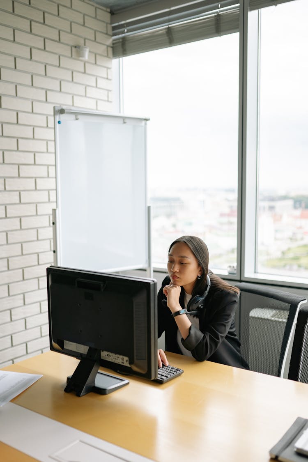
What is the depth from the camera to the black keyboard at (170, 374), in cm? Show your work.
Edge pixels: (154, 381), (179, 368)
Real span across the line of sight ~ 10.7 cm
Apparent span = sqrt((179 - 154)**2 + (381 - 368)**2) = 28 px
Focal length ~ 430 px
Depth = focal length * real span / apparent span = 430 * 10.7 / 28 = 164.3 cm
